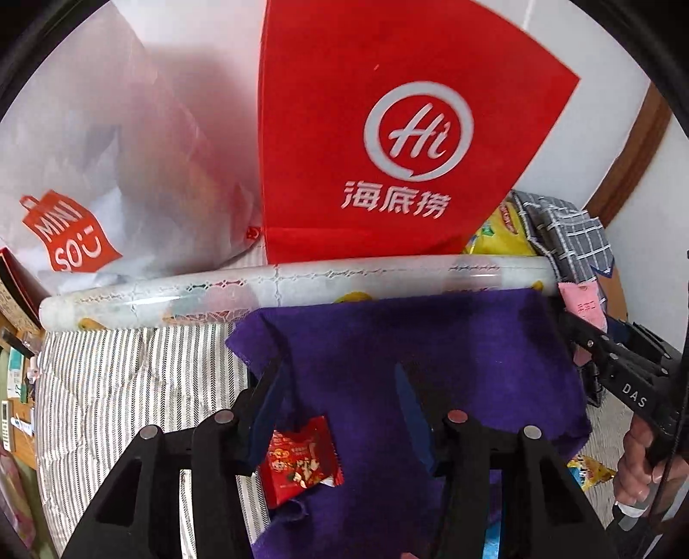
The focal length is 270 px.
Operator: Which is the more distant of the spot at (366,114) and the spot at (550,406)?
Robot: The spot at (550,406).
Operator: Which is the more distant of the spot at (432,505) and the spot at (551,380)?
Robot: The spot at (551,380).
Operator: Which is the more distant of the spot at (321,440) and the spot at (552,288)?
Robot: The spot at (552,288).
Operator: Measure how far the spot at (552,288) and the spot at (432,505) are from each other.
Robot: 31.2 cm.
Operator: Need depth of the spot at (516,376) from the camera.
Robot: 22.9 cm.
